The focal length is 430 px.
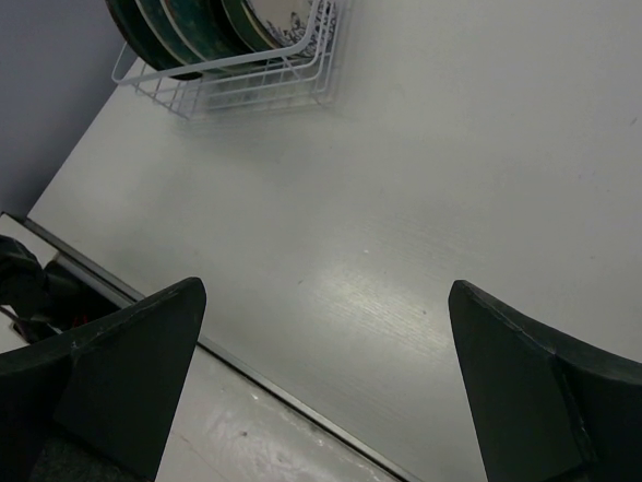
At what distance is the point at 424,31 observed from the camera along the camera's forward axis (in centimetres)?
55.4

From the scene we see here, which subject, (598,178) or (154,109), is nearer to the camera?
(598,178)

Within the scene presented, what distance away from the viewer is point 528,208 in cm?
41.8

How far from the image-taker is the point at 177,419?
1.607 feet

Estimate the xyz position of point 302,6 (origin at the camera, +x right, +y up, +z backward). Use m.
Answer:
(-0.024, 0.310, -0.558)

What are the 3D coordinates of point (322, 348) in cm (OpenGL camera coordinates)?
(0.2, -11.3, -45.5)

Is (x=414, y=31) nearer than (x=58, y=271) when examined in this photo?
Yes

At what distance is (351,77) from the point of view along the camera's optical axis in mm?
577

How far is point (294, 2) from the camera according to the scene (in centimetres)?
54.5

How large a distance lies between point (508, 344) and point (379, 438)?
1.135 feet

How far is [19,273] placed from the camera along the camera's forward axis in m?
0.507

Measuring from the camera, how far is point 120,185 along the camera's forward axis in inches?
27.25

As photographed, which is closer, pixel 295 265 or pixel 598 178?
pixel 598 178

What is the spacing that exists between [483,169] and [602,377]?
0.422 metres

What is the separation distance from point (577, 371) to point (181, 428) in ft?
1.623

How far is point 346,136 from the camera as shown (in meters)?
0.544

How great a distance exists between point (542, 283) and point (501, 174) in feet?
0.405

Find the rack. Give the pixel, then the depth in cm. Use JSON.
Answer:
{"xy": [256, 84], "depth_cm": 64.8}
